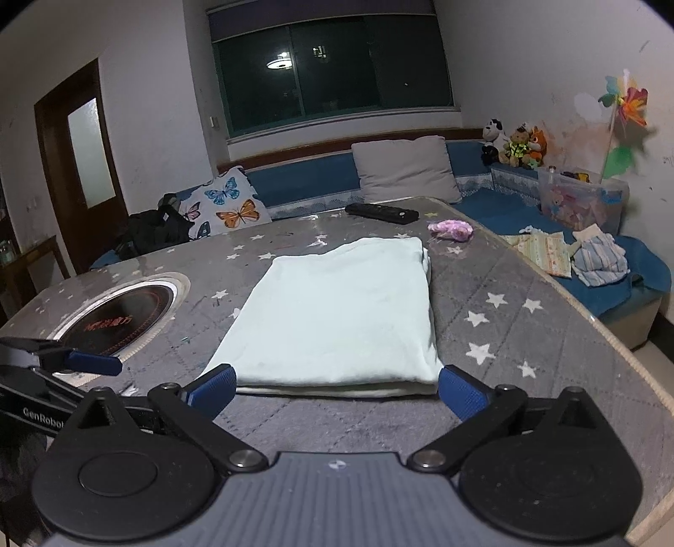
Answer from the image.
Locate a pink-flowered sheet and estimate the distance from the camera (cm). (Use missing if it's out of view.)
missing

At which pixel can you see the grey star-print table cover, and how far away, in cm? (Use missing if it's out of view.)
(506, 295), 27.8cm

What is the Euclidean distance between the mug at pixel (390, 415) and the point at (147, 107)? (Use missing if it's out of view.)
missing

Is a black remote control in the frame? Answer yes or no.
yes

